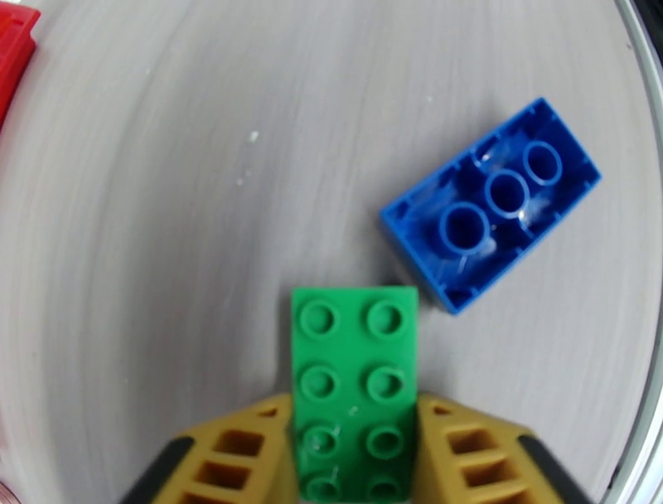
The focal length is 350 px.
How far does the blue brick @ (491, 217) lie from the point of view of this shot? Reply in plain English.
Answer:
Around 87 mm.
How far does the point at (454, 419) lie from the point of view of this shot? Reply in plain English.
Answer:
Around 71 mm.
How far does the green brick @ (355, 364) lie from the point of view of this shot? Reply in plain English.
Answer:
Around 81 mm.
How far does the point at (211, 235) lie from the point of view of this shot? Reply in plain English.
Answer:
Around 108 mm.
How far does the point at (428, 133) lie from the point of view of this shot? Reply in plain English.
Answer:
Around 108 mm.
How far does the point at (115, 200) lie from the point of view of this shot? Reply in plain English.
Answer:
Around 113 mm.
